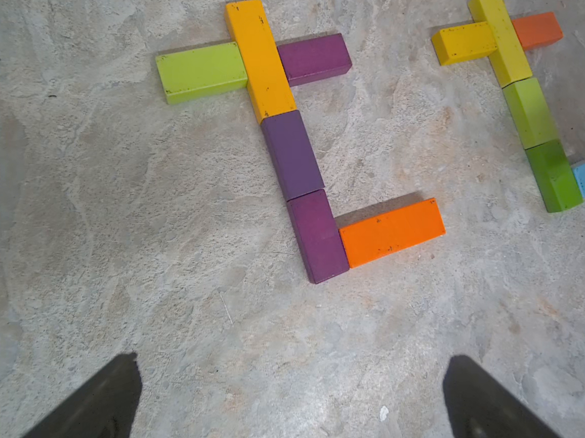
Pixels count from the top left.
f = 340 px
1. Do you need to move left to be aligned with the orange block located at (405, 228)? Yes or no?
no
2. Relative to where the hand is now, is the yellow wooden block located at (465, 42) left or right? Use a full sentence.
To grasp the yellow wooden block located at (465, 42), the jaws have to slide right.
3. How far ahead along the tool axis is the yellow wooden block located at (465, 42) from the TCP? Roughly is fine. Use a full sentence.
Looking down the gripper's axis, the fingertips are behind the yellow wooden block located at (465, 42) by 28 cm.
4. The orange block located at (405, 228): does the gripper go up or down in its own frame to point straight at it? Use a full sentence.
In the tool frame, the vertical direction toward the orange block located at (405, 228) is down.
